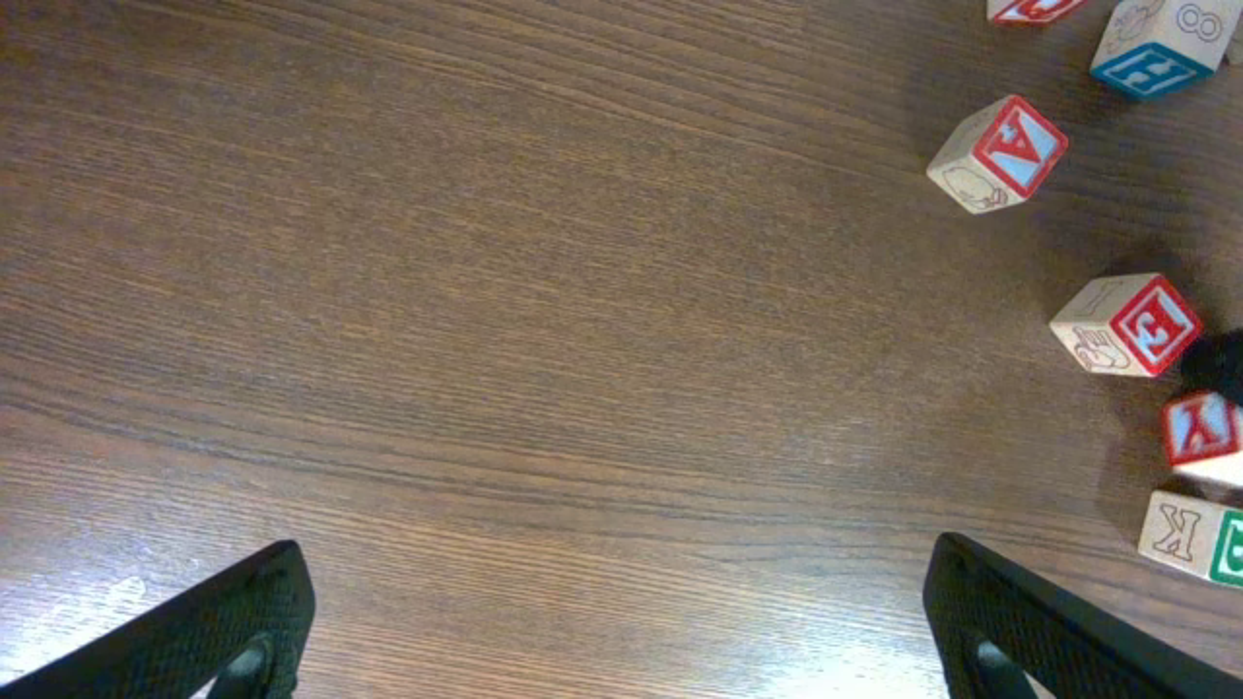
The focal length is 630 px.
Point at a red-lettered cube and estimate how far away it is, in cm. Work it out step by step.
Location: (1123, 327)
Edge pixels: (1089, 283), (1165, 369)
Size in the image = √((1165 - 1089)² + (369 - 283)²) = 115 px
True size ≈ 4.4 cm
Depth = focal length × true size / size in the image = 630 × 4.4 / 115 = 24.1 cm
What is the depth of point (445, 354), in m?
0.25
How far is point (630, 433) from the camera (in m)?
0.26
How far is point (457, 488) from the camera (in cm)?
25.2
